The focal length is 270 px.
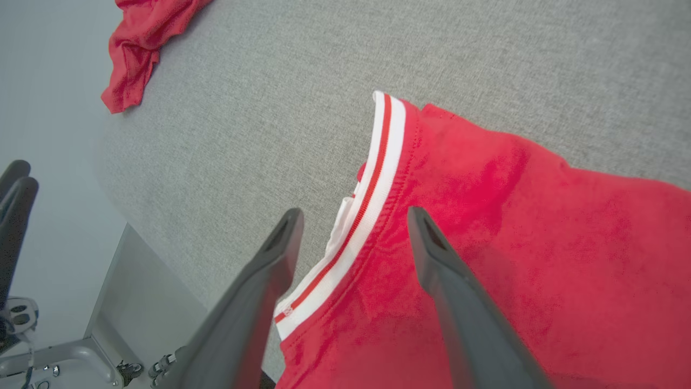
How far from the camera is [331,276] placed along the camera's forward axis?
14.9 cm

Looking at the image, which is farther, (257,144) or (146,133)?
(146,133)

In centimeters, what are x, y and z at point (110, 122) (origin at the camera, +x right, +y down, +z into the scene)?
(-30.8, -9.3, 34.0)

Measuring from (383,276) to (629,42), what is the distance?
179mm

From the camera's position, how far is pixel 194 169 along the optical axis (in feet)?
0.81

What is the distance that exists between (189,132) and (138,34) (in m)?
0.13

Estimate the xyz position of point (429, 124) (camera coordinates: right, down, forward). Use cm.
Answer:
(4.3, -3.5, 13.6)

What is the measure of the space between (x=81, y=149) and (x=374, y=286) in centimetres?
79.6

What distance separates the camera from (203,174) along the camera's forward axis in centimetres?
24.1

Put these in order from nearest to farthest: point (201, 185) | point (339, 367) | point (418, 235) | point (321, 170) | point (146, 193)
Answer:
point (418, 235), point (339, 367), point (321, 170), point (201, 185), point (146, 193)

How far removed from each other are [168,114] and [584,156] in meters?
0.34

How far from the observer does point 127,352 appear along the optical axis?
0.72 meters

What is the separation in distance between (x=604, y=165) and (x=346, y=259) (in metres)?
0.14

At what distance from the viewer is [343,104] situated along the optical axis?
0.19m

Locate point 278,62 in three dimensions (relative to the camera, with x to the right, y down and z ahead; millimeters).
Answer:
(-55, -109, 220)

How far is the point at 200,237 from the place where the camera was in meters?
0.24

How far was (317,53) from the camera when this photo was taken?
205 mm

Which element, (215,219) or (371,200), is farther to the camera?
(215,219)

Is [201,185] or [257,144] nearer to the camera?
[257,144]

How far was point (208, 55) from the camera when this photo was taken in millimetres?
263

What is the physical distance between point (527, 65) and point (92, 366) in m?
1.13

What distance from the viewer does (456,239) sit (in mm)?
138

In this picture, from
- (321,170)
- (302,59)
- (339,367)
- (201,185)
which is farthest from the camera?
(201,185)
